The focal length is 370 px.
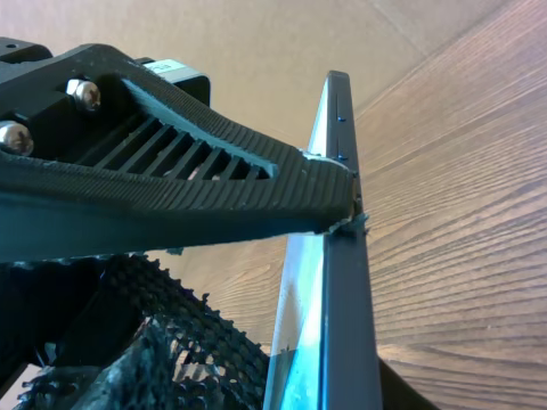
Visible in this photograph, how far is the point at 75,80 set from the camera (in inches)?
2.83

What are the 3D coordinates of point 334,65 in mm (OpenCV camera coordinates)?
(89, -206, 549)

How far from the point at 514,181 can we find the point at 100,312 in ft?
0.986

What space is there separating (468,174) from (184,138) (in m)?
0.322

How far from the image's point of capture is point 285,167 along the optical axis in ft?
0.221

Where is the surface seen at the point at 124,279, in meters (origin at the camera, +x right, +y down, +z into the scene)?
(-0.056, 0.028, 0.136)

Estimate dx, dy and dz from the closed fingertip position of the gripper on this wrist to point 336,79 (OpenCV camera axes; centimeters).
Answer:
(2.6, -7.6, 2.9)

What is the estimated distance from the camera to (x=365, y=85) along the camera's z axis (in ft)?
1.840

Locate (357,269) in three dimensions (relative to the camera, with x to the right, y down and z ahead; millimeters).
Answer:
(14, 11, 61)

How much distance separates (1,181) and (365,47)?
0.535 metres

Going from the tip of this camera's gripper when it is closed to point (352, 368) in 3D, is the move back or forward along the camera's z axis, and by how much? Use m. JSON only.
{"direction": "back", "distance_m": 0.045}

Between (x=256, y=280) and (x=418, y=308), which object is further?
(x=256, y=280)

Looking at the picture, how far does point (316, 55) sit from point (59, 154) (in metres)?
0.532

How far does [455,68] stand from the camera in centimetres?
43.0

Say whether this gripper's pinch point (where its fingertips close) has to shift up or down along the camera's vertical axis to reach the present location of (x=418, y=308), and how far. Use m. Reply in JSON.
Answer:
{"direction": "down", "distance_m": 0.049}

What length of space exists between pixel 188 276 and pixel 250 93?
1.660ft

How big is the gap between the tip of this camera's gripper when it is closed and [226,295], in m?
0.585

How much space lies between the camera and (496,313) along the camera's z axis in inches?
9.89

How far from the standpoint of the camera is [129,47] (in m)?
0.630

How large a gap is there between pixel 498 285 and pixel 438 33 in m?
0.346

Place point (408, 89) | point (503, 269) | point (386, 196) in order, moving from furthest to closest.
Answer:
point (408, 89), point (386, 196), point (503, 269)

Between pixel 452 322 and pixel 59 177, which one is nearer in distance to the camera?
pixel 59 177

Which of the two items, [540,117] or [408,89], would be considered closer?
[540,117]

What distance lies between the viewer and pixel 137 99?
78mm

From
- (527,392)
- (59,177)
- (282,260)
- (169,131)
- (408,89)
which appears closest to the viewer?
(59,177)

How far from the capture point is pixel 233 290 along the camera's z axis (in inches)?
25.36

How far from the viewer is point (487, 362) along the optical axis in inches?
9.46
